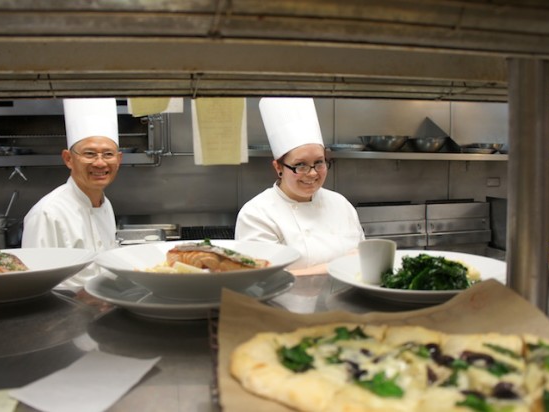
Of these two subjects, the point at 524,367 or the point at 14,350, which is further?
the point at 14,350

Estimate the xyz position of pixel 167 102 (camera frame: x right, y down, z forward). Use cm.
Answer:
(-30, -29, 135)

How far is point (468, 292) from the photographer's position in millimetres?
981

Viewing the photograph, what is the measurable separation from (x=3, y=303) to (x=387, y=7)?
1143 mm

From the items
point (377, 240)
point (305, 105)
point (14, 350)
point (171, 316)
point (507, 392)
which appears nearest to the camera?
point (507, 392)

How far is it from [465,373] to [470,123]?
192 inches

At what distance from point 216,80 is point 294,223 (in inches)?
73.3

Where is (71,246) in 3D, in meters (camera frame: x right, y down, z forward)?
(-1.13, 0.22, 2.63)

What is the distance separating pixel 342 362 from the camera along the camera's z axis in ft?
2.64

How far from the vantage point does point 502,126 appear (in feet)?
17.1

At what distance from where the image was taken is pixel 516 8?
2.34ft

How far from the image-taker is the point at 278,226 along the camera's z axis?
9.26 ft

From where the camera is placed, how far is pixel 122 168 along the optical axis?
4287mm

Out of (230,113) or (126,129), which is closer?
(230,113)

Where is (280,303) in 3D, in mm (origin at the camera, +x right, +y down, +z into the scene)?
(15, 240, 1177)

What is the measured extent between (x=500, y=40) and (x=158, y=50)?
0.59m

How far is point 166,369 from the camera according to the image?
830 mm

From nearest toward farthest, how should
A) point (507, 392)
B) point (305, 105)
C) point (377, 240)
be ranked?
point (507, 392) → point (377, 240) → point (305, 105)

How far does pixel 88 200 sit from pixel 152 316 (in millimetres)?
1957

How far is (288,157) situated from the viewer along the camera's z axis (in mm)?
2887

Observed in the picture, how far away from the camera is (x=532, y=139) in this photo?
0.83 metres

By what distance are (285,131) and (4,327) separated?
2060 millimetres
